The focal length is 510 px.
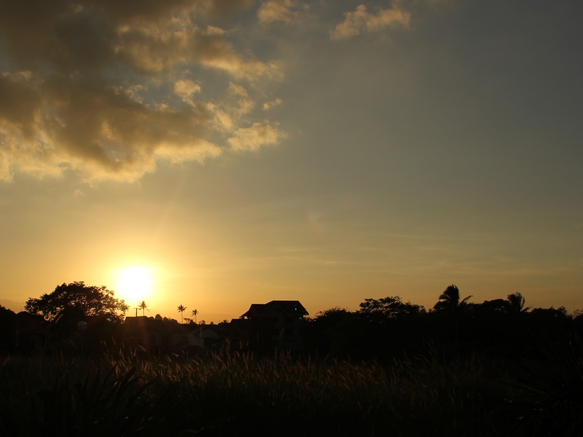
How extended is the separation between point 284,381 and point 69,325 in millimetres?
45985

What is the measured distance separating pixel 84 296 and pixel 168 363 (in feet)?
202

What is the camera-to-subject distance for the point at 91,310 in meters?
64.2

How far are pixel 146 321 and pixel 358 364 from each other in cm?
5308

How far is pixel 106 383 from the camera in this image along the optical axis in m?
2.23

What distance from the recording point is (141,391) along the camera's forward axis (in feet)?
6.65

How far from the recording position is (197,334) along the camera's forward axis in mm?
54575

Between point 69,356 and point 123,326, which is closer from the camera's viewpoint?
point 69,356

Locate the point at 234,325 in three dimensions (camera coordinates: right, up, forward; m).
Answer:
(-6.77, -12.77, 60.09)

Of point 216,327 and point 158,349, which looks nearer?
point 158,349

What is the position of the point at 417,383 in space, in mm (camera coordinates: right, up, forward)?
(2264, -2990, 9381)

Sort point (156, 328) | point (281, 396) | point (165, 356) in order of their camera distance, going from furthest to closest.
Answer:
point (156, 328), point (165, 356), point (281, 396)

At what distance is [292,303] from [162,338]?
17754 millimetres

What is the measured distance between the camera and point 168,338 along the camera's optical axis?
5335 centimetres

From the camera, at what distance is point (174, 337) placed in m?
71.3

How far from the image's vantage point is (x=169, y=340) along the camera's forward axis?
53.5 m

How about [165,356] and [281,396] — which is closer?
[281,396]

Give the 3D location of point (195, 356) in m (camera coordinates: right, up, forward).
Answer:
(-2.29, -3.31, 11.97)

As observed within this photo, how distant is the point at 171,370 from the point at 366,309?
98.8 feet

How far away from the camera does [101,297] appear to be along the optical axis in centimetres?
6603

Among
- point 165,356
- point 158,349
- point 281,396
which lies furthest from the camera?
point 158,349

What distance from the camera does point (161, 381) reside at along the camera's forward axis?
23.1 feet

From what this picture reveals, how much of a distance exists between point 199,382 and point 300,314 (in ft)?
193
